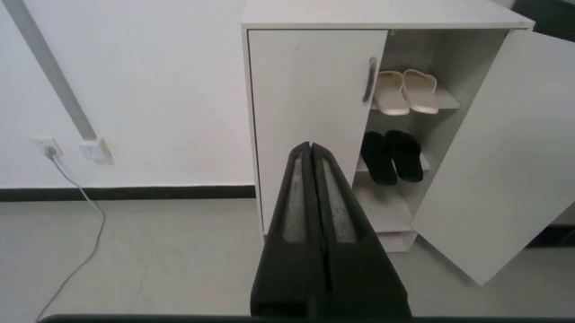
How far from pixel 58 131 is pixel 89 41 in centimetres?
32.5

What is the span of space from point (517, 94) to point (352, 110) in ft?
0.903

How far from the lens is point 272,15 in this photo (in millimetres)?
442

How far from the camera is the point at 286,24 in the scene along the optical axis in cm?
42.7

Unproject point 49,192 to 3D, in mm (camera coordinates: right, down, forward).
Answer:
(-816, 90, 1029)

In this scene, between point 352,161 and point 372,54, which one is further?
point 352,161

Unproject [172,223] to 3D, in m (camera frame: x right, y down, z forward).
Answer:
(-0.374, 0.192, 0.989)

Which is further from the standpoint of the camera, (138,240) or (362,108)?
(138,240)

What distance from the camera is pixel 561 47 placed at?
424 millimetres

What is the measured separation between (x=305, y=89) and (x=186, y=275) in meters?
0.659

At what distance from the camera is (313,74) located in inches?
19.21

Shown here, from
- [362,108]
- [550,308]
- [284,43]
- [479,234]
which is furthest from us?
[550,308]

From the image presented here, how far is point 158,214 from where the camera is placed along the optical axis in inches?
39.85

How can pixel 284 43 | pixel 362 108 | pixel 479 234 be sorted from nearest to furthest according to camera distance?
pixel 284 43 < pixel 362 108 < pixel 479 234

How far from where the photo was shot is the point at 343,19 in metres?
0.441

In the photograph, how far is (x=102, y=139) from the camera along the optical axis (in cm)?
87.6

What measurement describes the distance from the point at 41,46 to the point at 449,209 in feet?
3.396

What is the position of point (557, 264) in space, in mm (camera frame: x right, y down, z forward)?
(850, 303, 908)

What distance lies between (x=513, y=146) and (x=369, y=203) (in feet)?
1.389

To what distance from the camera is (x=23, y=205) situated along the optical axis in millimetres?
1048

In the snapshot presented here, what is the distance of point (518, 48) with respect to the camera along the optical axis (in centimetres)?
46.8

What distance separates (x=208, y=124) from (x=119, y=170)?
0.366m

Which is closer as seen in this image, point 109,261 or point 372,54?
point 372,54
